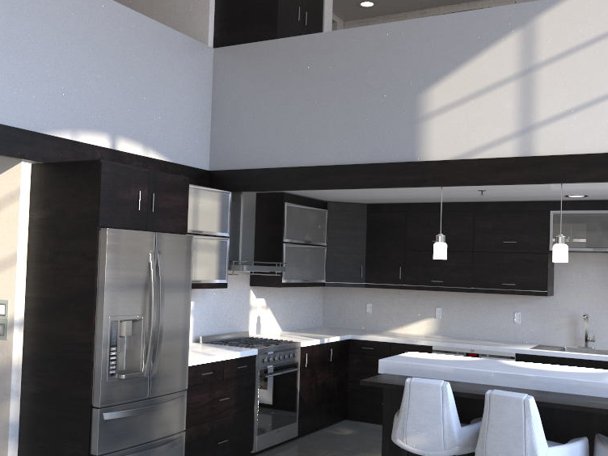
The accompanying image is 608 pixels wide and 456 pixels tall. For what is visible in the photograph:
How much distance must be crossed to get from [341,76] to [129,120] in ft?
5.61

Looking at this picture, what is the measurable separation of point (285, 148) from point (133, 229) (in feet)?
5.90

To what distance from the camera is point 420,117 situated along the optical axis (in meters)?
5.45

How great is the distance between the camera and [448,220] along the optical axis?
24.1ft

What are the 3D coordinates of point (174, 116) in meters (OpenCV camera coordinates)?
(-1.08, -0.92, 5.94)

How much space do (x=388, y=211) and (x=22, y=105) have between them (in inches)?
163

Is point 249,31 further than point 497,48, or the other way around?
point 249,31

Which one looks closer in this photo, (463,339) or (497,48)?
(497,48)

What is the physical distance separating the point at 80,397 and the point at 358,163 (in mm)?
2714

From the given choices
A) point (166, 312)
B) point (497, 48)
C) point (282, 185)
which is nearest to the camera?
point (166, 312)

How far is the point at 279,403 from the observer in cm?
616

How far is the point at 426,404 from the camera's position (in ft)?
13.5

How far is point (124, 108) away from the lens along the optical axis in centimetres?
542

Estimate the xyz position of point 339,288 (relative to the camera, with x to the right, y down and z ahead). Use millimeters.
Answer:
(405, 695, 8258)

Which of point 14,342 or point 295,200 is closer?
point 14,342

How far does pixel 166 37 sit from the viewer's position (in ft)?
19.2

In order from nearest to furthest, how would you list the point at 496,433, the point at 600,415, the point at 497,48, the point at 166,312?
the point at 496,433 < the point at 600,415 < the point at 166,312 < the point at 497,48

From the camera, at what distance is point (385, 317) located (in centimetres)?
796

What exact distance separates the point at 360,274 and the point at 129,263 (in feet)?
12.0

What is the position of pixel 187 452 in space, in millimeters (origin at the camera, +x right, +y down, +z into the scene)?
(-824, 1595, 5058)

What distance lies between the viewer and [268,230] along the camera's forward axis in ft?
22.7

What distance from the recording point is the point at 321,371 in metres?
6.86

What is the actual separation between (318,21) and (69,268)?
3620mm
